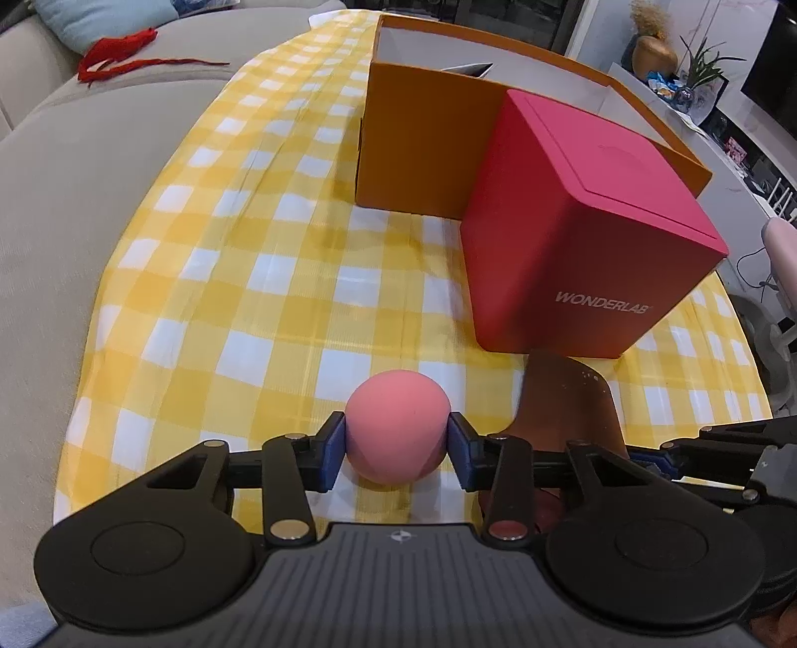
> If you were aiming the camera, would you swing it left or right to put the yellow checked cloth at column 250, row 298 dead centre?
left
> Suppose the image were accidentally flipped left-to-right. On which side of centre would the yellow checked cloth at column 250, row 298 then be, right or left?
right
